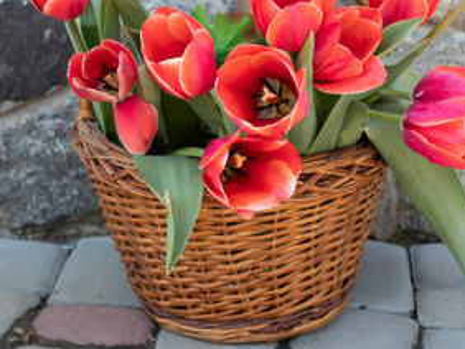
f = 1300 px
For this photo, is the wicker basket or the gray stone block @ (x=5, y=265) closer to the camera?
The wicker basket is closer.

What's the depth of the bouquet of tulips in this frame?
I'd estimate 87.3 cm.

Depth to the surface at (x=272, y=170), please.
Its depth is about 89.0 cm.

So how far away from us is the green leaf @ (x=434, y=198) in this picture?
Roughly 97.0 cm.

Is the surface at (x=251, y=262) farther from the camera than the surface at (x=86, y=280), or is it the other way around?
The surface at (x=86, y=280) is deeper.

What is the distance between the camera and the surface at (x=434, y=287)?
Depth: 113.2 cm.

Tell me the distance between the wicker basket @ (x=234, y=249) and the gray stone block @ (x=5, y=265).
Somewhere around 28.9 cm.

